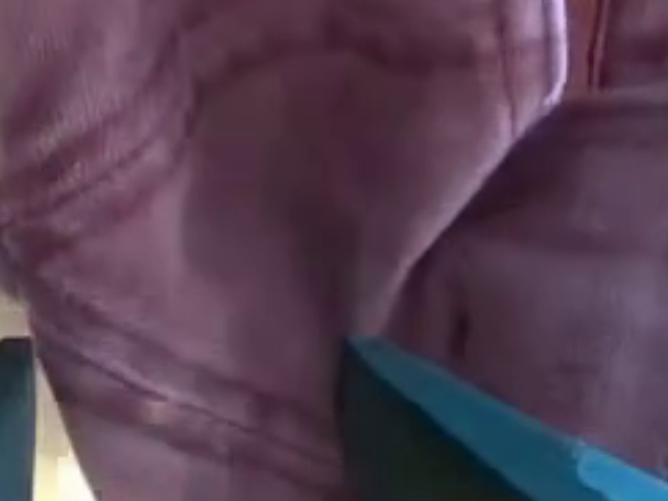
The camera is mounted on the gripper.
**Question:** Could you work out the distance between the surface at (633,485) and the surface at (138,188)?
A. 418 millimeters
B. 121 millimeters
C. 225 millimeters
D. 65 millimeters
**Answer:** D. 65 millimeters

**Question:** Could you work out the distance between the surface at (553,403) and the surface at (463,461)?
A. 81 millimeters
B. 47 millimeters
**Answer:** B. 47 millimeters

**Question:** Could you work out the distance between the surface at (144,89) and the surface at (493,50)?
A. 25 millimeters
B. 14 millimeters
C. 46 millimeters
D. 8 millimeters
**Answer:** C. 46 millimeters

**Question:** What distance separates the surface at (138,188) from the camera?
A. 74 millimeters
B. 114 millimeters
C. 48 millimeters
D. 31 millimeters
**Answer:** B. 114 millimeters

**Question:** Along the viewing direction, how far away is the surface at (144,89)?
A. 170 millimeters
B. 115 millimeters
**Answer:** B. 115 millimeters

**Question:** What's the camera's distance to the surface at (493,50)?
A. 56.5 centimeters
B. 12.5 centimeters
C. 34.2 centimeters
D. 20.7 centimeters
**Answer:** B. 12.5 centimeters

